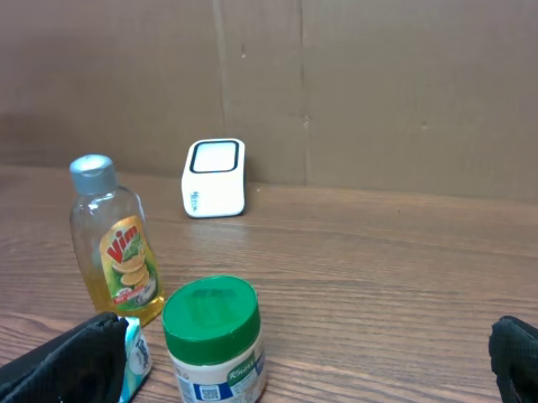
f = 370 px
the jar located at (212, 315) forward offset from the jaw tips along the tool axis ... 11.9 centimetres
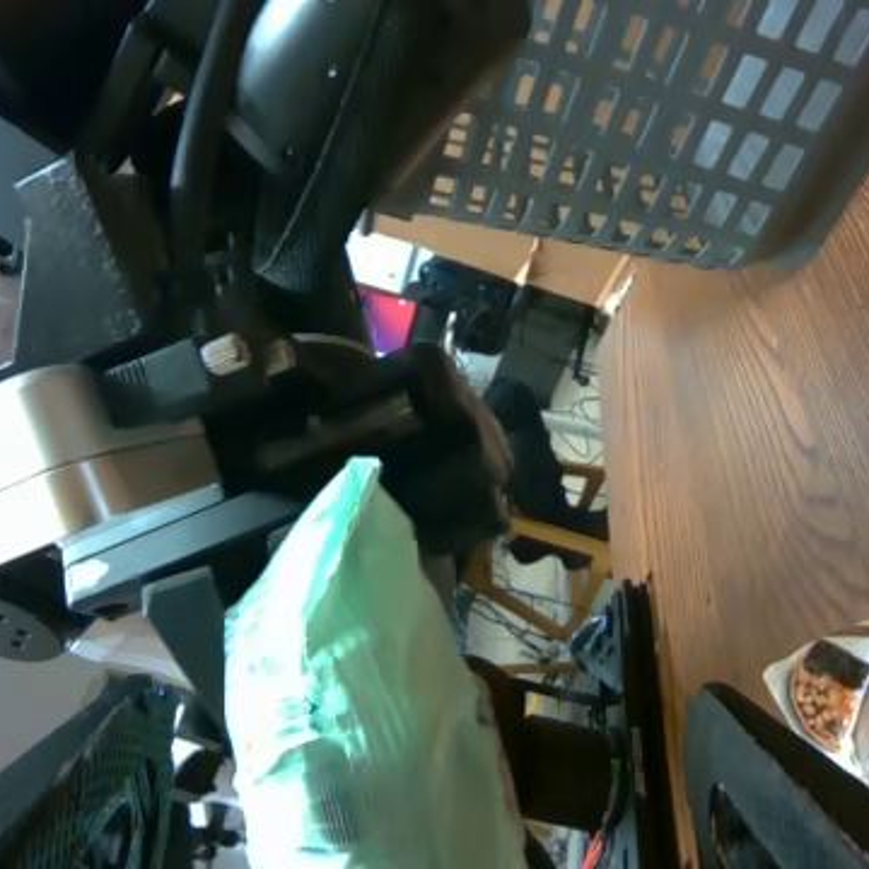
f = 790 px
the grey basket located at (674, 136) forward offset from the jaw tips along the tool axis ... 40.0 centimetres
